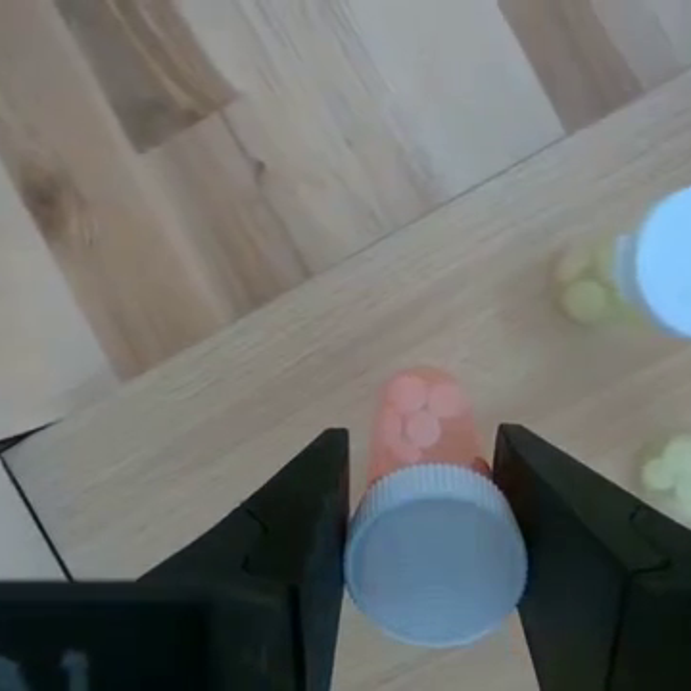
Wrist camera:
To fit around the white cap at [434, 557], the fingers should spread 1 in.
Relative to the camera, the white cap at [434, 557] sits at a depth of 3 in.
